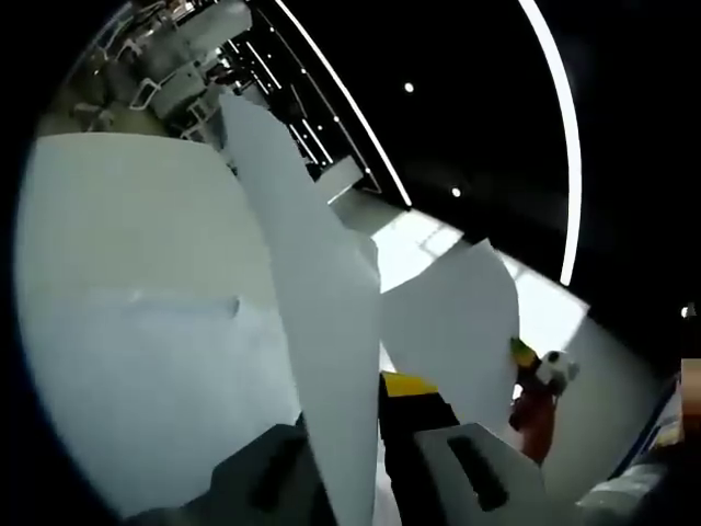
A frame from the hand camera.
[request] Depth-wise, point (215, 96) or point (240, 249): which comes first?
[reply] Point (240, 249)
[request] Depth-wise, point (544, 301) or point (230, 282): which comes first?
[reply] Point (230, 282)
[request] Taking point (264, 350) as the closer one, how much farther is point (346, 176)?
[reply] Approx. 547 cm
[request] Estimate how far from the lens point (531, 308) is.
[reply] Approx. 226 cm
